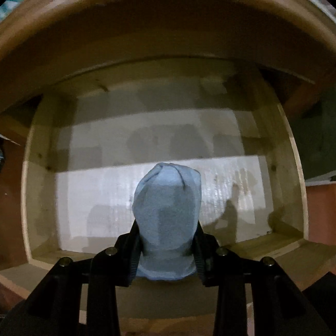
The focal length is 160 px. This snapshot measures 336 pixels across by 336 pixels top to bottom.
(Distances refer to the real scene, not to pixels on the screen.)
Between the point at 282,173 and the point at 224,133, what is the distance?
105 millimetres

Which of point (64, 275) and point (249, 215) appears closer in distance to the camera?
point (64, 275)

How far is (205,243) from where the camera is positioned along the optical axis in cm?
8.3

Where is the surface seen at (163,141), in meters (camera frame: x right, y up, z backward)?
(-0.006, 0.037, -0.223)

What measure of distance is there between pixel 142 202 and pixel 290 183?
173 millimetres

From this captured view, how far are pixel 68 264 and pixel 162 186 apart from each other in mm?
69

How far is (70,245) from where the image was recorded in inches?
7.30

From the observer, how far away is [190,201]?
91 mm

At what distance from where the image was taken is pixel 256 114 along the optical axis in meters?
0.21

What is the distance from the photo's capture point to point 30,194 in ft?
0.54

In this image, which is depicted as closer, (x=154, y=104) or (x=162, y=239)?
(x=162, y=239)

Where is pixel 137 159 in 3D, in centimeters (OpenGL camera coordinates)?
(-4.3, 1.2, -21.8)

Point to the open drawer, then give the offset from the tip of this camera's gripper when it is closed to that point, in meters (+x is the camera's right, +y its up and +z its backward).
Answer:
[295, 165], offset (0.149, 0.048, -0.012)

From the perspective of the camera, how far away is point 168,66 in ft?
0.76

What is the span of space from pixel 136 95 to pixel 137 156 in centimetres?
11.3

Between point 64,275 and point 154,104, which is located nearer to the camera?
point 64,275

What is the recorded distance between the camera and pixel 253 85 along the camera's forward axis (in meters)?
0.20

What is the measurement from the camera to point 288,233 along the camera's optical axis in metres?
0.14
